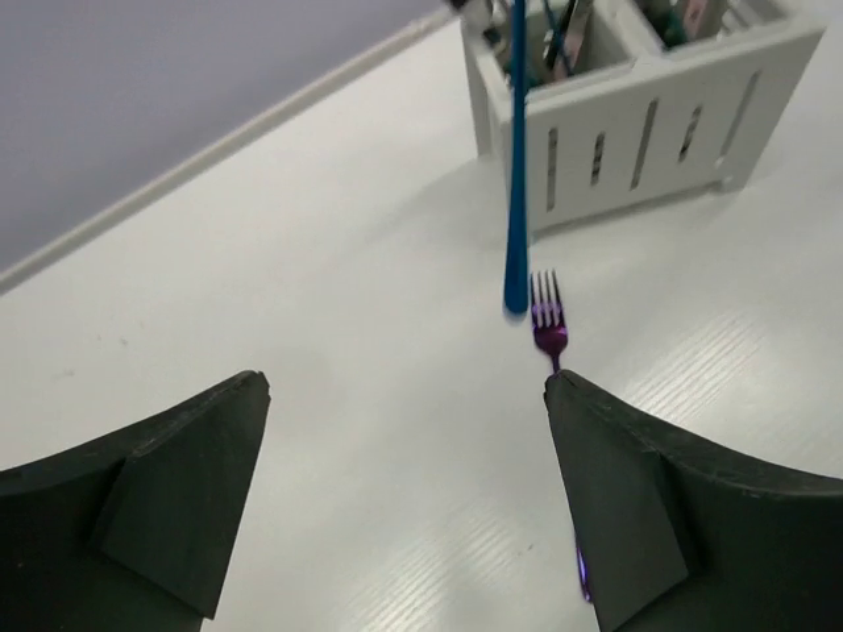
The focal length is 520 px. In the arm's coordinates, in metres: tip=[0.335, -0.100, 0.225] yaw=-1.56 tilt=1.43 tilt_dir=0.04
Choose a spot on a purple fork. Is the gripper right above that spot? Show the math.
Purple fork: pixel (545, 299)
Going straight down, the gripper lands at: (483, 514)
Gap right in the picture ~ 0.056 m
Gap up in the picture ~ 0.148 m
Picture right, in the arm's axes = (cos(yaw), sin(yaw)) = (cos(-1.56), sin(-1.56)) = (0.011, -1.000)
Picture up, in the arm's axes = (-sin(yaw), cos(yaw)) = (1.000, 0.011)
Move = gap right * picture right + gap up * picture up = 0.056 * (0.011, -1.000) + 0.148 * (1.000, 0.011) = (0.149, -0.054) m
New position = tip + move = (0.335, -0.100) + (0.149, -0.054) = (0.484, -0.154) m
Length of the move = sqrt(0.149**2 + (-0.054)**2) = 0.158 m
Lined up (within 0.02 m)? 0.158 >= 0.02, so no
